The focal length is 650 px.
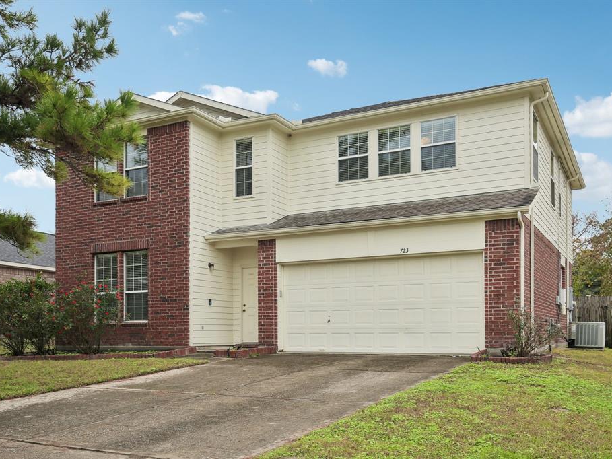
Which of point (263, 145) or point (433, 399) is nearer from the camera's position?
point (433, 399)

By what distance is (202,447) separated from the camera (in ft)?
21.7

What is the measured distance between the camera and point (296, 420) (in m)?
7.75

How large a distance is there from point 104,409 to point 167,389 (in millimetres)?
1610

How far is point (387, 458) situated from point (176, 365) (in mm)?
7800

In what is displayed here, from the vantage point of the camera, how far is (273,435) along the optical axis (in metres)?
7.05

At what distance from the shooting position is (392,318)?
14.9m

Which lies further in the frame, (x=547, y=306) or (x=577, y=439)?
(x=547, y=306)

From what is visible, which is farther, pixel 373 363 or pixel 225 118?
pixel 225 118

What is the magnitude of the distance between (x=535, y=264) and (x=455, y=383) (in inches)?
260

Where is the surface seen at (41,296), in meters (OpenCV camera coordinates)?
(-6.53, 1.65, 16.04)

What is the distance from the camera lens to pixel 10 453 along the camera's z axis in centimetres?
664

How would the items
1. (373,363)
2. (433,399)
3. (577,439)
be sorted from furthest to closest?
(373,363) → (433,399) → (577,439)

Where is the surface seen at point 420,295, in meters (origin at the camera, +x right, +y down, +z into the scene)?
(2.57, 1.49, 14.63)

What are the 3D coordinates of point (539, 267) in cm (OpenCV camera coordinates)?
(566, 92, 1581)

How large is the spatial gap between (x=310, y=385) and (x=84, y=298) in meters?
7.87

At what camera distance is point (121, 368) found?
12441mm

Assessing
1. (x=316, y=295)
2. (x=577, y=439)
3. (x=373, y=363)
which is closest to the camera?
(x=577, y=439)

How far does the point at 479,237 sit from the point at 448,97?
3826 millimetres

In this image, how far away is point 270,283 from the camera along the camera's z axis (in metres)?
16.3

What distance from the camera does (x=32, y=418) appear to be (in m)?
8.41

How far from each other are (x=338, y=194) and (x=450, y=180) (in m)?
3.05

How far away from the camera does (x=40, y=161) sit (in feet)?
34.0
